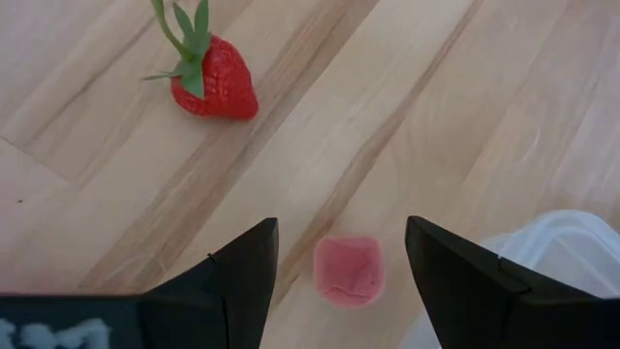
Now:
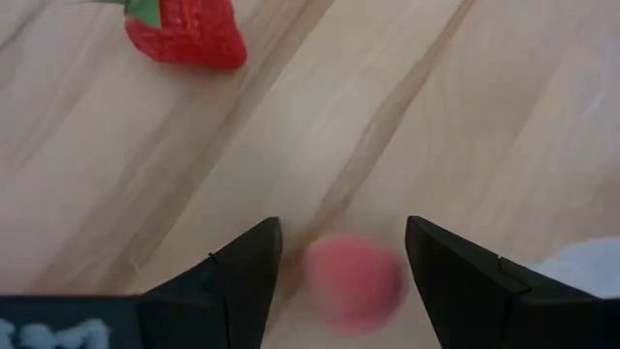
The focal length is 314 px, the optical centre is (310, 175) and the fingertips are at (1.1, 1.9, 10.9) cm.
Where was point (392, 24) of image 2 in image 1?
[371, 86]
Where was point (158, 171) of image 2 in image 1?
[184, 195]
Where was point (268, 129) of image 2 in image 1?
[272, 164]
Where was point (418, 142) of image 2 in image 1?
[389, 177]
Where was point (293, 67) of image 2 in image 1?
[292, 117]
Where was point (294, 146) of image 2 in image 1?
[291, 178]
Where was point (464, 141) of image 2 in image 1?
[426, 177]
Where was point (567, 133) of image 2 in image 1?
[507, 173]
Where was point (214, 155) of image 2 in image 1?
[229, 183]
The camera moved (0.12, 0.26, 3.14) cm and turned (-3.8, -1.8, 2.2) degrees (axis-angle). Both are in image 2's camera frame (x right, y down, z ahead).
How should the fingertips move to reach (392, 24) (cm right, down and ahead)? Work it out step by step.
In image 1: (371, 86)
Lens distortion: small
Without the rotation = (371, 86) rotated by (3.8, 1.8, -2.2) degrees = (379, 60)
Shift in y = 60 − 24 = 36 px
Pixels from centre = 60 − 175 = -115 px
Depth = (focal length × move down − pixels from centre × move ahead) ÷ shift = (314 × 0.26 − (-115) × 3.14) ÷ 36 = (81.64 − (-361.1)) ÷ 36 = 442.74 ÷ 36 = 12.3 cm
Right of the camera = (x − centre x) × depth ÷ focal length = (392 − 310) × 12.3 ÷ 314 = 3.2 cm
Down from the camera = (y − centre y) × depth ÷ focal length = (24 − 175) × 12.3 ÷ 314 = -5.9 cm
From the fingertips = (right, down, depth) − fingertips = (3.2, -5.9, 12.3) − (1.1, 1.9, 10.9) = (2.1, -7.8, 1.4) cm
Between the fingers? no
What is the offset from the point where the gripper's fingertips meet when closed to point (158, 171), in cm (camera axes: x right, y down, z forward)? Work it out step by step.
In image 1: (184, 195)
Lens distortion: small
Without the rotation = (184, 195) rotated by (3.8, 1.8, -2.2) degrees = (196, 179)
Shift in x = 196 − 158 = 38 px
Pixels from centre = 196 − 310 = -114 px
Depth = (focal length × move right − pixels from centre × move ahead) ÷ shift = (314 × 0.12 − (-114) × 3.14) ÷ 38 = (37.68 − (-357.96)) ÷ 38 = 395.64 ÷ 38 = 10.4 cm
Right of the camera = (x − centre x) × depth ÷ focal length = (158 − 310) × 10.4 ÷ 314 = -5.0 cm
Down from the camera = (y − centre y) × depth ÷ focal length = (171 − 175) × 10.4 ÷ 314 = -0.1 cm
From the fingertips = (right, down, depth) − fingertips = (-5.0, -0.1, 10.4) − (1.1, 1.9, 10.9) = (-6.1, -2.0, -0.5) cm
Between the fingers? no
